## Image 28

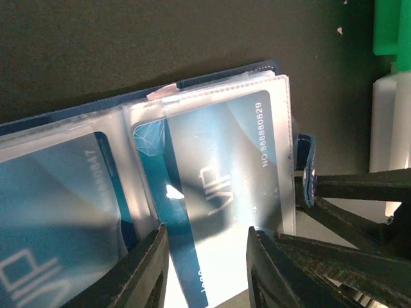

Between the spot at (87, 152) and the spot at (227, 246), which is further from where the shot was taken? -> the spot at (227, 246)
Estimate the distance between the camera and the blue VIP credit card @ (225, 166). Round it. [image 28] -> 10 cm
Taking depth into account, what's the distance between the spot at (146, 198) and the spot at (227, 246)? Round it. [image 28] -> 4 cm
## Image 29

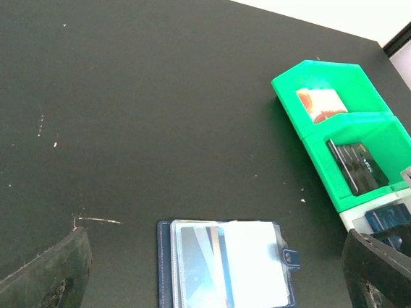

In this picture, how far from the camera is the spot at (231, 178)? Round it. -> 38 cm
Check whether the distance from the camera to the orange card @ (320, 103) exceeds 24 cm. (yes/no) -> yes
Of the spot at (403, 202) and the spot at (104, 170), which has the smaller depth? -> the spot at (104, 170)
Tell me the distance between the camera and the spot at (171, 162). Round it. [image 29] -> 36 cm
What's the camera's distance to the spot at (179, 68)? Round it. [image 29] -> 45 cm
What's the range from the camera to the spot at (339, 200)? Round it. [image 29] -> 39 cm
